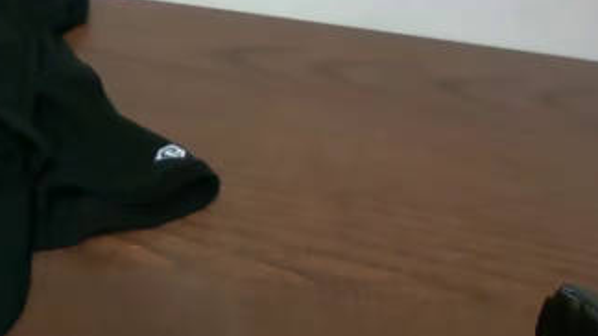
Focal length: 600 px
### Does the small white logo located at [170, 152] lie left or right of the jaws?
Left

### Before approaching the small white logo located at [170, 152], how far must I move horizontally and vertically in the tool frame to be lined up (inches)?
Left by 2.2 in and down by 4.7 in

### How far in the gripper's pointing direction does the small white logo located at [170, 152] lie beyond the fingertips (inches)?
Around 10.0 in

